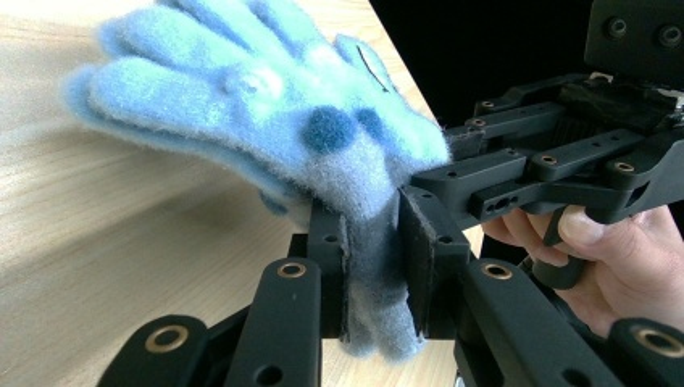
Prompt: please estimate depth for the darker cuff fabric at (x=375, y=266)
Answer in mm. Use a full sentence.
Response: The image puts the darker cuff fabric at (x=375, y=266) at a depth of 93 millimeters.

Prompt: distance the darker cuff fabric at (x=375, y=266) and the point at (x=328, y=234)
Answer in mm. Use a full sentence.
Response: The actual distance between the darker cuff fabric at (x=375, y=266) and the point at (x=328, y=234) is close to 21 millimeters.

Prompt: Distance of the point at (x=155, y=133) from the lens in mm? Use a full sentence.
Response: The point at (x=155, y=133) appears at a camera distance of 84 millimeters.

Prompt: Depth to the point at (x=331, y=278), please. Answer in mm. Use a full sentence.
Response: The point at (x=331, y=278) lies at roughly 74 millimeters from the camera.

Prompt: Measure the straight-line distance from the point at (x=641, y=194) to the point at (x=504, y=142). Answer in mm. Use a full sentence.
Response: The segment joining the point at (x=641, y=194) and the point at (x=504, y=142) has a length of 54 millimeters.

Prompt: From this vantage point, how far off is the point at (x=350, y=237) in mm? Tell me briefly.
Response: The point at (x=350, y=237) sits 92 millimeters from the camera.

Prompt: Please report the distance between the lens and the point at (x=402, y=258). Answer in mm. Use a full sentence.
Response: In this image, the depth of the point at (x=402, y=258) is roughly 94 millimeters.

